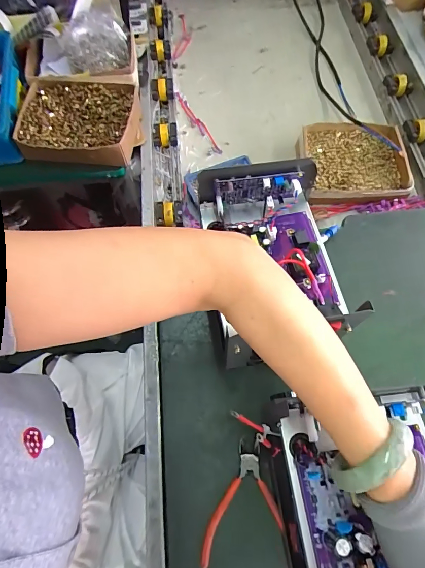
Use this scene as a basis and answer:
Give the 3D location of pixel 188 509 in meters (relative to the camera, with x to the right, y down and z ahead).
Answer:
(-0.031, 0.286, 0.446)

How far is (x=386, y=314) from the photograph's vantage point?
54.4 cm

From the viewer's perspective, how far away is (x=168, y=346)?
536 mm

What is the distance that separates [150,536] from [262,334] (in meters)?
0.350

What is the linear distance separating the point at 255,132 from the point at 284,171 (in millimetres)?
588

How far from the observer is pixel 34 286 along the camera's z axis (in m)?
0.216

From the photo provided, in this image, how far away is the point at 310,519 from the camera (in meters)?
0.325

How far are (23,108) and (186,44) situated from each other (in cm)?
55.7

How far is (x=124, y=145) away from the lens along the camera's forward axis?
2.164 ft

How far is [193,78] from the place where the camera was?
919 millimetres

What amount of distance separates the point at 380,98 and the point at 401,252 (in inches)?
18.40

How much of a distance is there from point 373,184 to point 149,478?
0.669 meters

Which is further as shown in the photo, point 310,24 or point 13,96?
point 310,24

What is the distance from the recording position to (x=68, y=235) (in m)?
0.228

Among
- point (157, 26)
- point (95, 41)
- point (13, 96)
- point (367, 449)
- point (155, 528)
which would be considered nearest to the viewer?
point (367, 449)

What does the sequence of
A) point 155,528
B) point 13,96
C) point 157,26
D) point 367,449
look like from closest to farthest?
point 367,449, point 155,528, point 13,96, point 157,26

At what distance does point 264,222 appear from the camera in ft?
1.415

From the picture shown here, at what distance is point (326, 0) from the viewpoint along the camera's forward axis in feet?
3.385

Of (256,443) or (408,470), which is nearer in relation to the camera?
(408,470)

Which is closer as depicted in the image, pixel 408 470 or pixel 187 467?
pixel 408 470

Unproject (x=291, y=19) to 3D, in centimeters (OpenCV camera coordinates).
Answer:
(23.0, -77.0, 100.9)

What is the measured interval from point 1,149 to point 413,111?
87.4cm

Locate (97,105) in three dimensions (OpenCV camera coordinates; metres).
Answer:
(-0.233, -0.360, 0.701)
